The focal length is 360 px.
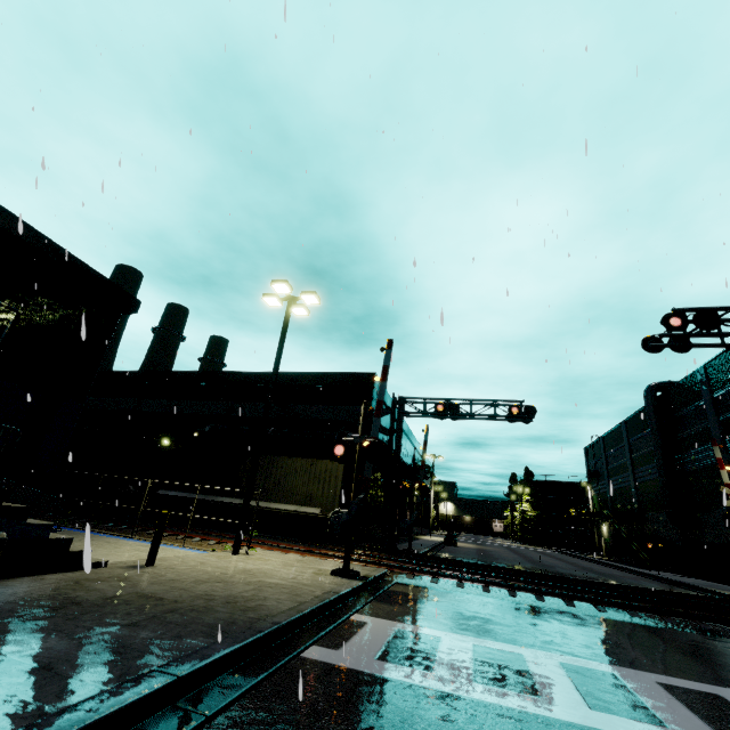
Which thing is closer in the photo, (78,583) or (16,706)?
(16,706)

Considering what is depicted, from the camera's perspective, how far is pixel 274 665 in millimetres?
4582

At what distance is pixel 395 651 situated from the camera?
5770mm

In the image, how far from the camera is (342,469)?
1883 cm

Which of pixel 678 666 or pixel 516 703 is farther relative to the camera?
pixel 678 666

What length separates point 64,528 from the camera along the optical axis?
1405 centimetres

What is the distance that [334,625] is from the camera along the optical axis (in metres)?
6.54

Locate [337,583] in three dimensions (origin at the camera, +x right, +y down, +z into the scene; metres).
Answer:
(-0.71, 5.53, 9.23)

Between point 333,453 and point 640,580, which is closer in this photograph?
point 333,453

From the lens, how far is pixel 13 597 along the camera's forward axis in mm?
5316

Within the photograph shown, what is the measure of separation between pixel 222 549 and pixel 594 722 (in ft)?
42.1

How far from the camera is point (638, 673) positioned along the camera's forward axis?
612 centimetres

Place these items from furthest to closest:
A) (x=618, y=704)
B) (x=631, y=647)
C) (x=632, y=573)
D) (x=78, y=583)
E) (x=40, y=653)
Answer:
(x=632, y=573) > (x=631, y=647) > (x=78, y=583) > (x=618, y=704) > (x=40, y=653)

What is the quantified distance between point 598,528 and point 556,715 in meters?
58.4

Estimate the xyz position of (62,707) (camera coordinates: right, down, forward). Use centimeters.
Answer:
(-240, 271, 289)

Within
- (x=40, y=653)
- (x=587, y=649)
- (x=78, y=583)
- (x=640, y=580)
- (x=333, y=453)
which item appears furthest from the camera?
(x=640, y=580)

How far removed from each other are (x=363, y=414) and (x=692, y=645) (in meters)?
9.83

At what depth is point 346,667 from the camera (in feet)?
16.3

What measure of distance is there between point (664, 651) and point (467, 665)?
5.34 meters

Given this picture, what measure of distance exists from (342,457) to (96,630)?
7586 mm

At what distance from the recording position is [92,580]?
677 centimetres

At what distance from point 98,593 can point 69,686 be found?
3412 millimetres

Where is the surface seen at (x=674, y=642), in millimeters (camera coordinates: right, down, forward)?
(7225, 6480, 8516)
